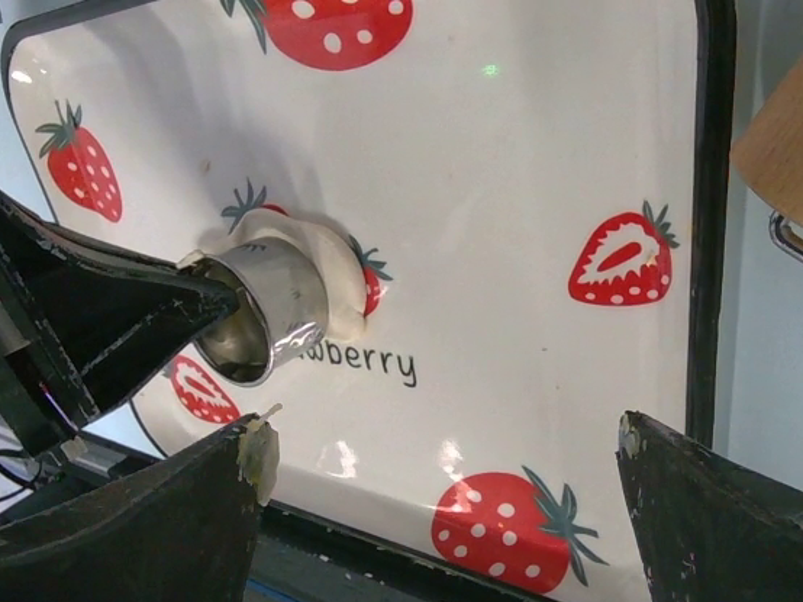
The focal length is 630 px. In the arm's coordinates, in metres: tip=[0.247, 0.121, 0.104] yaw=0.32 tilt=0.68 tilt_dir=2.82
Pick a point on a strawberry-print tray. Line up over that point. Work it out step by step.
Strawberry-print tray: at (468, 129)
Going straight down, the gripper lands at: (583, 298)
Offset right in the picture ≈ -0.046 m
Offset up in the picture ≈ 0.051 m
Picture right, in the arm's axes = (cos(yaw), sin(yaw)) = (cos(0.32), sin(0.32)) = (0.949, 0.315)
Picture up, in the arm's axes = (-sin(yaw), cos(yaw)) = (-0.315, 0.949)
Move = offset right × picture right + offset up × picture up = -0.046 × (0.949, 0.315) + 0.051 × (-0.315, 0.949) = (-0.060, 0.034) m
Target = tip + move = (0.247, 0.121) + (-0.060, 0.034) = (0.187, 0.155) m
Length of the move = √((-0.060)² + 0.034²) = 0.069 m
Lined up already (within 0.02 m)? 0.069 ≥ 0.02, so no
